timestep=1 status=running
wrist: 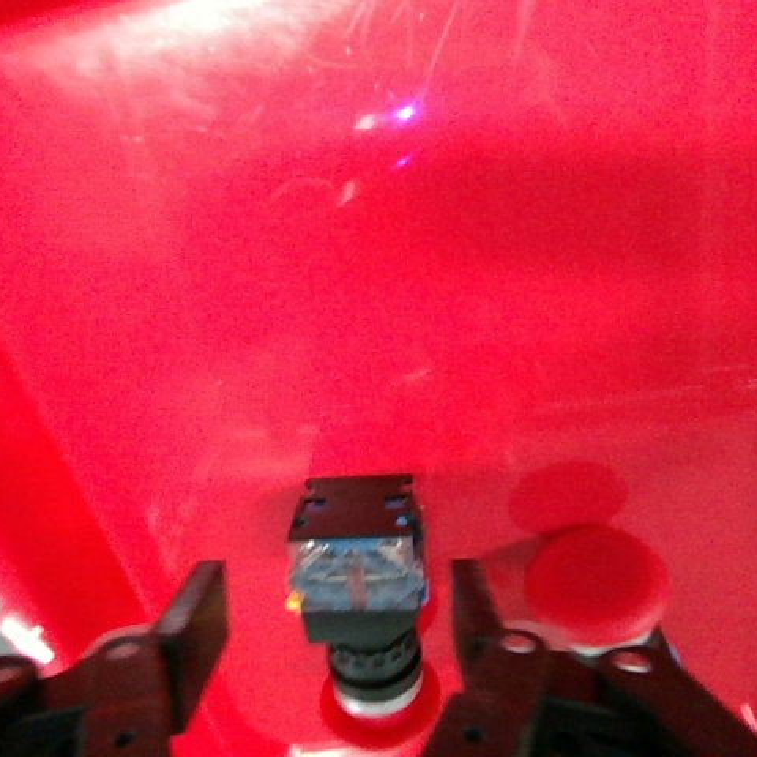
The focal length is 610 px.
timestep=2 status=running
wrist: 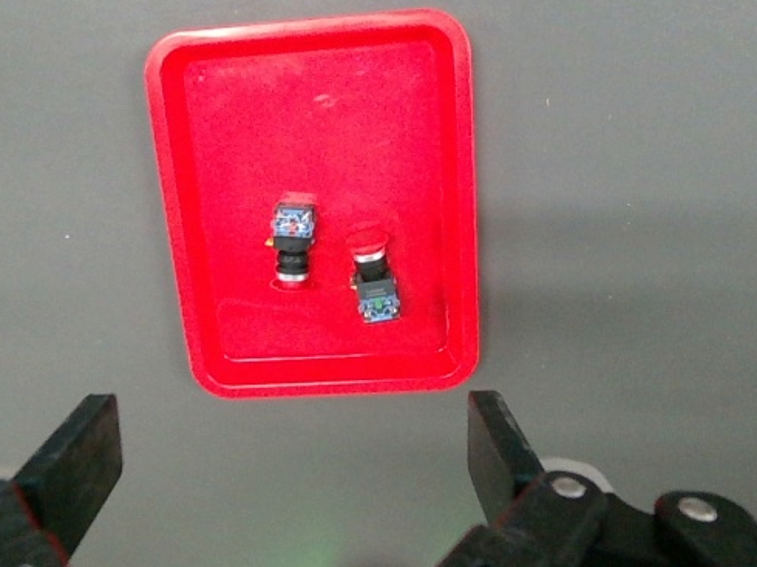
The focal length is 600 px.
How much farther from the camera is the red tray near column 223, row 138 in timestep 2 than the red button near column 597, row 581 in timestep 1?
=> 36 centimetres.
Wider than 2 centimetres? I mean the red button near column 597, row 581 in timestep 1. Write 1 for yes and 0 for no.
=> 1
